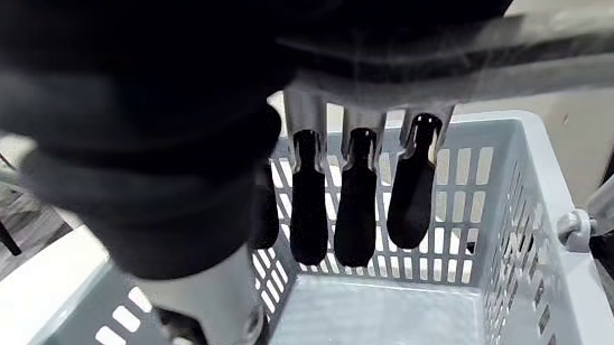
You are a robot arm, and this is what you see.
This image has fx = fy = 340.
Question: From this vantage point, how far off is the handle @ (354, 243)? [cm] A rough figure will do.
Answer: 12cm

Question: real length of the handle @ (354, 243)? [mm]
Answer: 50mm

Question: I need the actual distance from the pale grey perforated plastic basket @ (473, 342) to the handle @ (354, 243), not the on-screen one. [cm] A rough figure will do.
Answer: 26cm

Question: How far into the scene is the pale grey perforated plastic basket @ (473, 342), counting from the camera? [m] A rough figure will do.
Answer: 0.32m

